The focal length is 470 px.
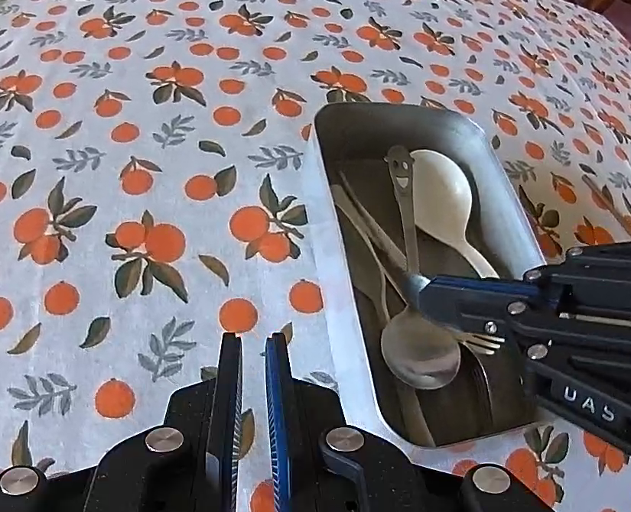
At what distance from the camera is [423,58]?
43.9cm

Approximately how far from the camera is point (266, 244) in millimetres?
283

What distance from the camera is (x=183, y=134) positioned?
0.321 meters

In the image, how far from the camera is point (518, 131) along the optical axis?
40.3 centimetres

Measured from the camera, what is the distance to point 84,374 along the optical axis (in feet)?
0.713

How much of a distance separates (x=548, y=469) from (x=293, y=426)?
0.228 meters

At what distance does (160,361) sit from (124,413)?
3.4 cm

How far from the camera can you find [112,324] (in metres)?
0.236

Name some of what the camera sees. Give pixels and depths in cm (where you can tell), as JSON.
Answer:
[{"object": "metal tray", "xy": [323, 128]}, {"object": "white spoon", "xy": [447, 186], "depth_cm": 30.5}, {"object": "orange-print cloth", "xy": [102, 169], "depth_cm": 29.0}]

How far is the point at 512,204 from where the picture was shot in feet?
0.894

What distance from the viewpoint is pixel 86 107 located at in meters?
0.320

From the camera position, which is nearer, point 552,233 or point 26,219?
point 26,219

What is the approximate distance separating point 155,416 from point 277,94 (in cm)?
26.2

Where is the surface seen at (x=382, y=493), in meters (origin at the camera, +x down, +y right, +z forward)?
(0.039, 0.012, 0.069)

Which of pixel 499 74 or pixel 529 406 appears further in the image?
pixel 499 74

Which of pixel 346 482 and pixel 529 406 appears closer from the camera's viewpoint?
pixel 346 482

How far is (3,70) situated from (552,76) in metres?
0.590

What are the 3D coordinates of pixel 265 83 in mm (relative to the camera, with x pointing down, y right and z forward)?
(-142, -39, 368)
